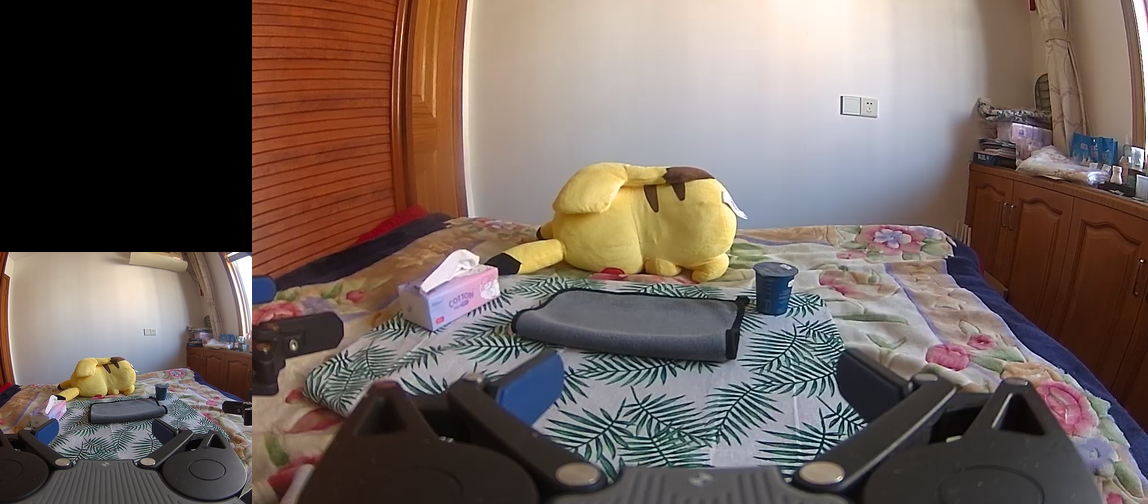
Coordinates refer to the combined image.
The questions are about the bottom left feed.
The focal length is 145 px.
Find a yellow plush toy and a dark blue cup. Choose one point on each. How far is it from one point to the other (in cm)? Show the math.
Yellow plush toy: at (102, 378), depth ≈ 80.0 cm
Dark blue cup: at (160, 391), depth ≈ 62.9 cm
Offset in the image plane ≈ 27.8 cm
Depth offset = 80.0 - 62.9 = 17.1 cm
Straight-line distance = √(offset in the image plane² + depth offset²) = √(27.8² + 17.1²) = 32.6 cm
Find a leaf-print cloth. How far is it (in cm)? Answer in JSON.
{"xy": [97, 440], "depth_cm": 39.7}
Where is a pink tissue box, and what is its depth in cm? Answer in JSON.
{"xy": [52, 411], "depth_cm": 47.5}
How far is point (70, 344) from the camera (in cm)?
170.1
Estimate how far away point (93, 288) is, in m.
1.520
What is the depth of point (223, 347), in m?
1.108
